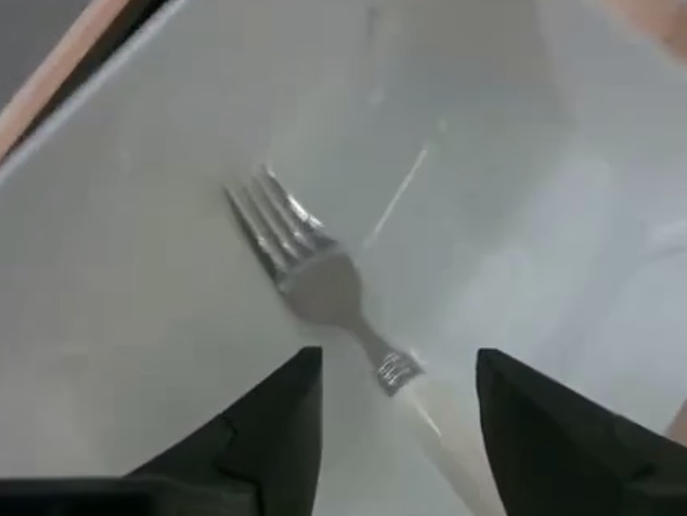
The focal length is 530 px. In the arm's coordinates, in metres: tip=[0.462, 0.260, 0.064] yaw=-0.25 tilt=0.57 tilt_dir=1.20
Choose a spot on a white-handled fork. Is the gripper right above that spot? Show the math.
White-handled fork: pixel (323, 302)
Going straight down, the gripper lands at: (373, 378)
Gap right in the image ≈ -0.015 m
Gap up in the image ≈ 0.024 m
Image right, in the arm's axes = (cos(yaw), sin(yaw)) = (cos(-0.25), sin(-0.25)) = (0.969, -0.247)
Image up, in the arm's axes = (-sin(yaw), cos(yaw)) = (0.247, 0.969)
Move = gap right × image right + gap up × image up = -0.015 × (0.969, -0.247) + 0.024 × (0.247, 0.969) = (-0.009, 0.027) m
Goal = tip + move = (0.462, 0.260) + (-0.009, 0.027) = (0.453, 0.287) m
Length of the move = √((-0.009)² + 0.027²) = 0.028 m
Lined up (within 0.02 m)? 0.028 ≥ 0.02, so no
